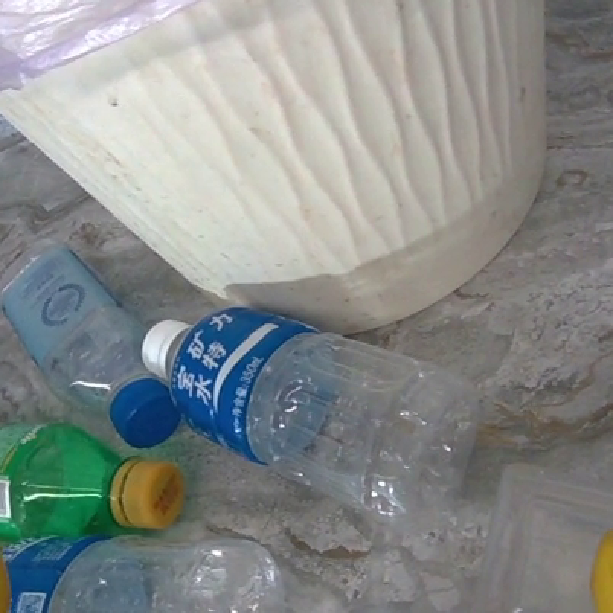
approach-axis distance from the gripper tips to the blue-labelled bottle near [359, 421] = 4.2 inches
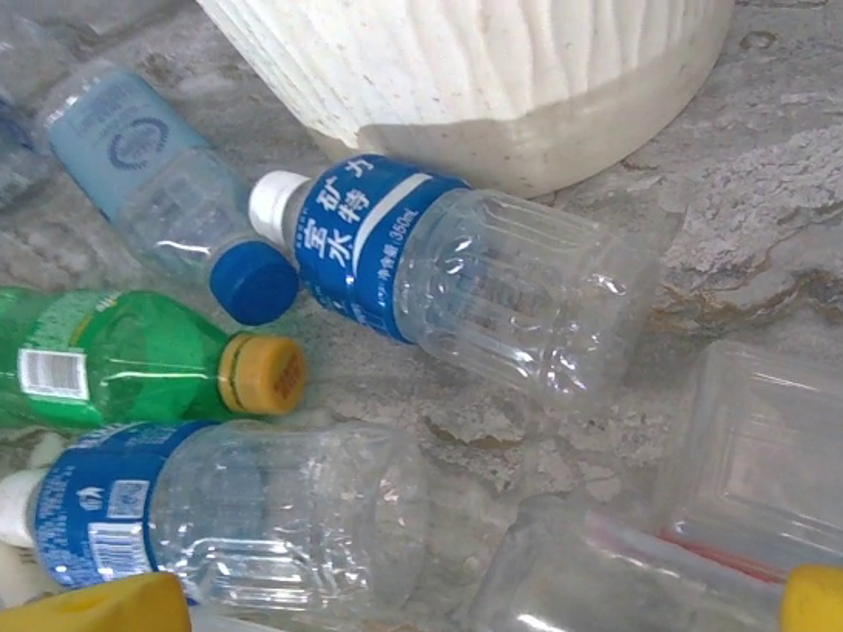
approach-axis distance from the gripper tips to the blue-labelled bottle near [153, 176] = 7.4 inches
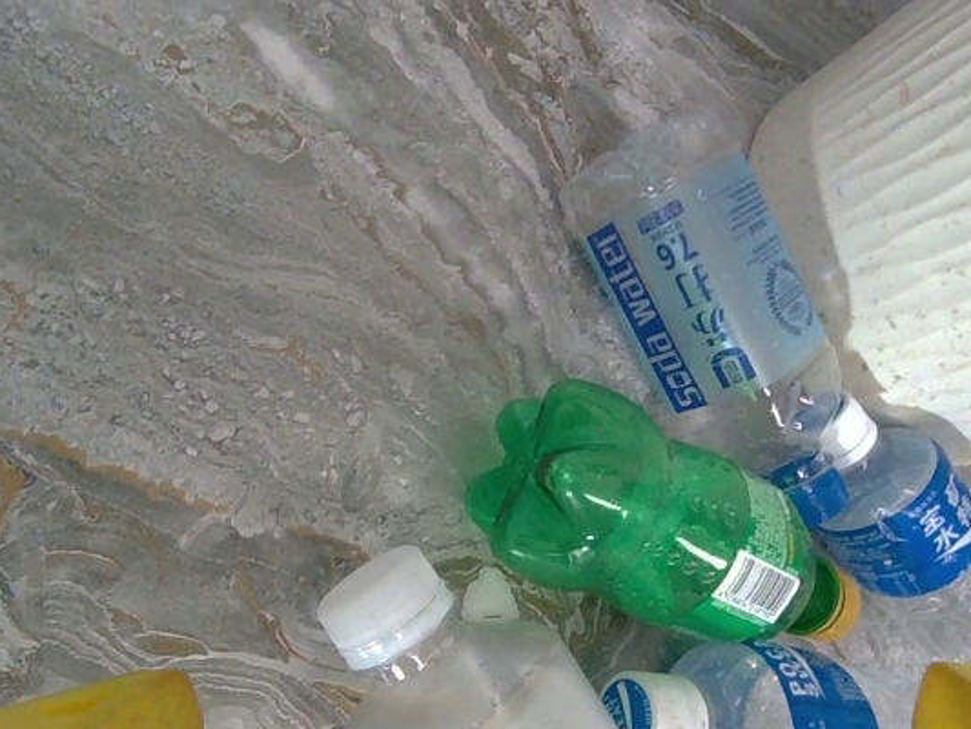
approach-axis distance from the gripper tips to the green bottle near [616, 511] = 3.9 inches
